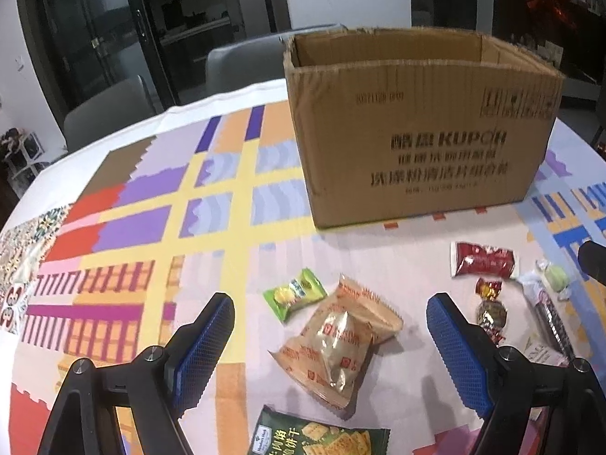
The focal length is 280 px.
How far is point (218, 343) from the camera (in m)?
0.093
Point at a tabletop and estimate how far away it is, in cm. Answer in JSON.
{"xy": [118, 166], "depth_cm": 44.0}
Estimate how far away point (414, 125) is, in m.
0.188
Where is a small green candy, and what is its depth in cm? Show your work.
Location: (293, 294)
Endpoints: (271, 308), (319, 280)
Size in the image = √((319 − 271)² + (308 − 280)²) = 56 px
Actual size ≈ 4.5 cm
Depth = focal length × actual size / size in the image = 280 × 4.5 / 56 = 22.5 cm
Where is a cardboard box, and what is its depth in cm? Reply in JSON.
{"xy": [421, 133], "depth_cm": 19.4}
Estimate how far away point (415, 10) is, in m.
2.631
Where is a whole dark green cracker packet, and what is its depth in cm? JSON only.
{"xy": [318, 451], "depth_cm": 13.2}
